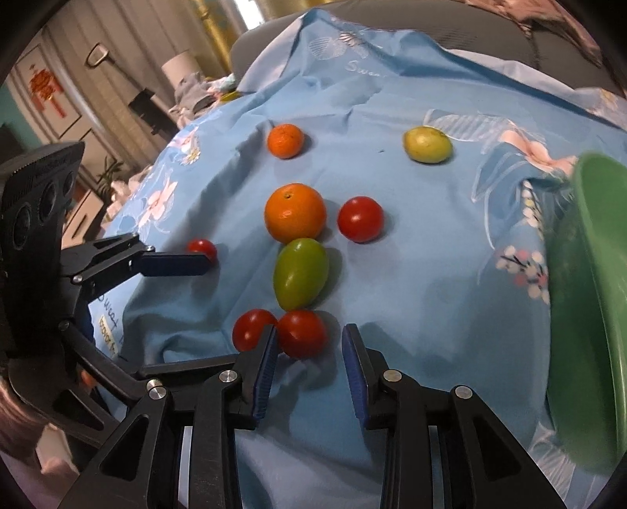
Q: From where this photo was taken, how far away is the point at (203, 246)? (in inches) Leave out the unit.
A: 7.5
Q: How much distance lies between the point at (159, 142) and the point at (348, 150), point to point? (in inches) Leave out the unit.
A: 74.6
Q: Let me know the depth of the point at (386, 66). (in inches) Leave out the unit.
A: 13.6
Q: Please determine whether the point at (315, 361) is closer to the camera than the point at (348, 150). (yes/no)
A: Yes.
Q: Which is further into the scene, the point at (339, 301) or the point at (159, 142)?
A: point at (159, 142)
